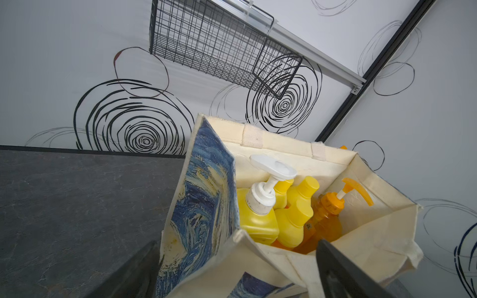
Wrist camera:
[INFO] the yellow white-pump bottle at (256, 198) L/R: Right
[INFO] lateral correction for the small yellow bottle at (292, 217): Right 7.7 centimetres
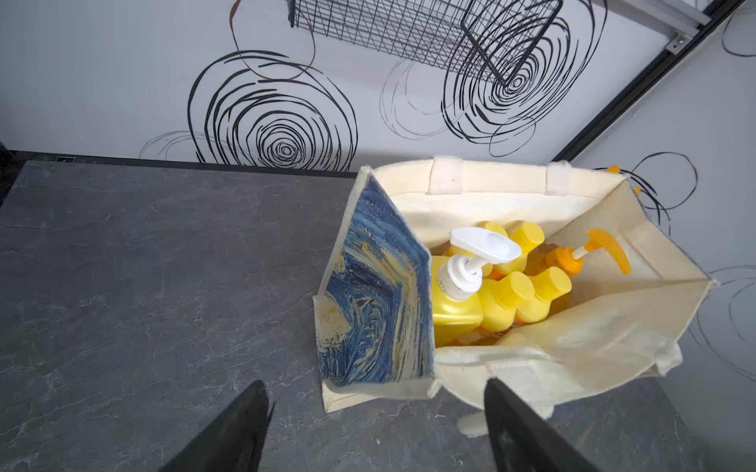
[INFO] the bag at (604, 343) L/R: Right
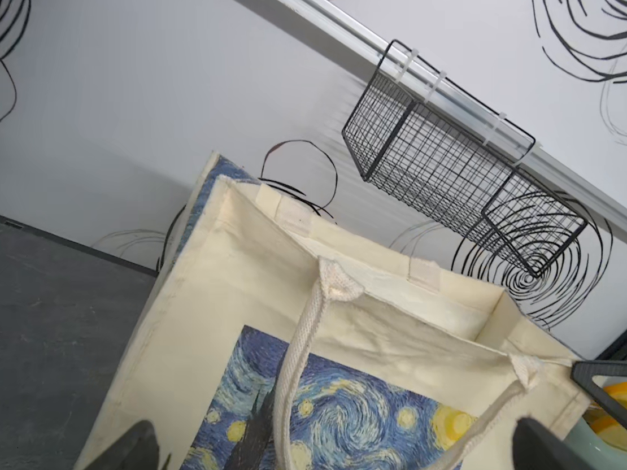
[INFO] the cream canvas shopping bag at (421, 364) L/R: Right
